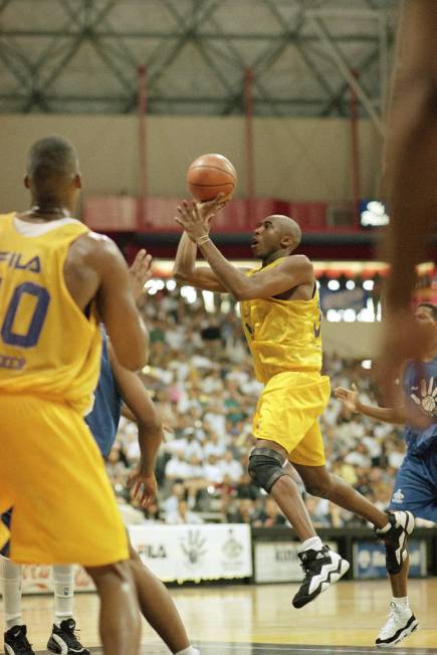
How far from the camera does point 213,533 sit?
23.2 meters

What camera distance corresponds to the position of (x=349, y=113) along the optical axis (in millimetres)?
45466

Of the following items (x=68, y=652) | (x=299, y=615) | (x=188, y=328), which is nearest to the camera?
(x=68, y=652)

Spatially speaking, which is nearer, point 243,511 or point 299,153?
point 243,511

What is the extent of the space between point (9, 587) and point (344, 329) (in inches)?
1266

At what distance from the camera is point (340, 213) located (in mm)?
43339

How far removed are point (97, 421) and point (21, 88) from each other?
34.1m

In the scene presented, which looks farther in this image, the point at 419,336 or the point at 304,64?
the point at 304,64

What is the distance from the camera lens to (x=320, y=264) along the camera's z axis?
44.2 m

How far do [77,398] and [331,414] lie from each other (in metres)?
28.4

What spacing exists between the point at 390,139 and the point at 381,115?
42.0 metres

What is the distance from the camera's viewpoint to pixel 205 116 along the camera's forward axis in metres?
44.9

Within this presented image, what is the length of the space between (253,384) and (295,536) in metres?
10.7

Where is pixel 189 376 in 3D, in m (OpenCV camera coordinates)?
(-0.53, 0.88, 34.72)

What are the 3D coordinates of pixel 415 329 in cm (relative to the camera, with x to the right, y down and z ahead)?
(27, 0, 261)

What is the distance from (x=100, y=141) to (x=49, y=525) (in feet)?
123

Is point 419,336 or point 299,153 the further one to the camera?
point 299,153

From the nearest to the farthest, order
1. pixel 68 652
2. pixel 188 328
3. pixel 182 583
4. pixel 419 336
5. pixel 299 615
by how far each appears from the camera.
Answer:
pixel 419 336, pixel 68 652, pixel 299 615, pixel 182 583, pixel 188 328

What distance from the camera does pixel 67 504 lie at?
632 cm

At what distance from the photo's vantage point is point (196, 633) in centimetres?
1331

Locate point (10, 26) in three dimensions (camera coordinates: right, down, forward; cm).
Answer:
(-469, -678, 4317)

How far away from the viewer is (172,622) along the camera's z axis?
8.07m

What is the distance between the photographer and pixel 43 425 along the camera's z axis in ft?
21.2
